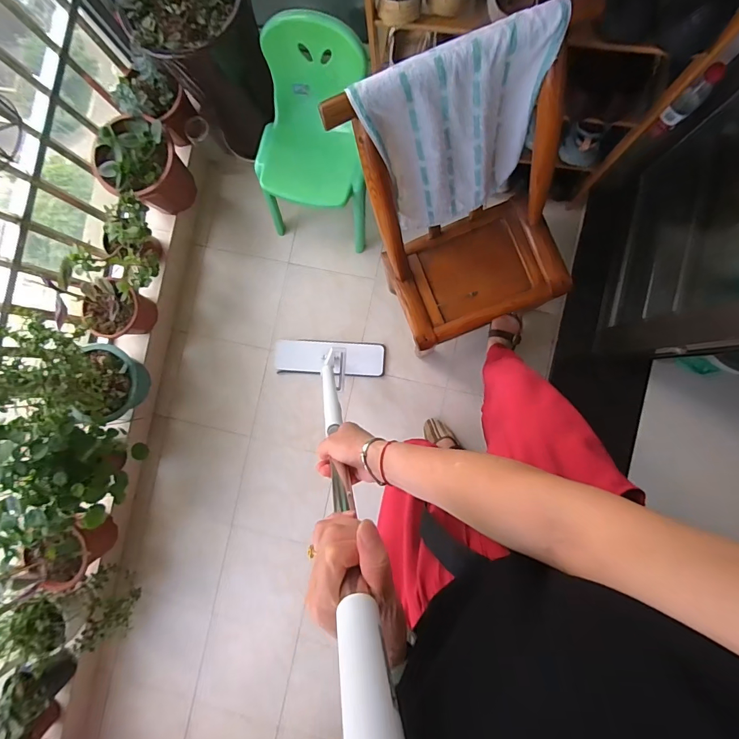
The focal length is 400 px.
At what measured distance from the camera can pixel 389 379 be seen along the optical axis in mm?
1307

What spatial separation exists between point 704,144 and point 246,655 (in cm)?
191.5

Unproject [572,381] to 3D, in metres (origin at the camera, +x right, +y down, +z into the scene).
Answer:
(0.615, 0.035, 1.224)

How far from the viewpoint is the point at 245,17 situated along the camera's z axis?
91.8cm

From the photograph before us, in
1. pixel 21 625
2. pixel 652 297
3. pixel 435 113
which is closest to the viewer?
pixel 435 113

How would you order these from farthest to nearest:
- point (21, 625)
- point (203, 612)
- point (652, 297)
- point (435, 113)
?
point (203, 612) > point (21, 625) > point (652, 297) > point (435, 113)

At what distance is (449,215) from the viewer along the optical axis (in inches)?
35.40

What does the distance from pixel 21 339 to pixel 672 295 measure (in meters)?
1.474

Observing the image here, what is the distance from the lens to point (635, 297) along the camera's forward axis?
1.124 meters

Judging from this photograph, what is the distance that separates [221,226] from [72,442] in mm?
817

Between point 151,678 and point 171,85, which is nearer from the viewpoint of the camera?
point 171,85

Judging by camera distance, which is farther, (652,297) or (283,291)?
(283,291)

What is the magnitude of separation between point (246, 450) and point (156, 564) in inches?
19.10

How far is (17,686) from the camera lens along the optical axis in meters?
1.122

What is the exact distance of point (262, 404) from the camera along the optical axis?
134.2cm

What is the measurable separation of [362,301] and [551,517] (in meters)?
1.103

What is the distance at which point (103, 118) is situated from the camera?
107.4 cm

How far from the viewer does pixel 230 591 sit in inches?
52.98

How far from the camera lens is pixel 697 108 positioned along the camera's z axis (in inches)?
35.23

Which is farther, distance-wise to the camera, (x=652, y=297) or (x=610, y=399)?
(x=610, y=399)

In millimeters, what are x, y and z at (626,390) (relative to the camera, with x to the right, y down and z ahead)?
(745, 62, 1169)

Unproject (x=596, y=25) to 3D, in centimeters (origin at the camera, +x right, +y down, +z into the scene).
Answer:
(38.4, -58.2, 68.3)

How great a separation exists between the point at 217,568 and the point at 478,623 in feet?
4.300
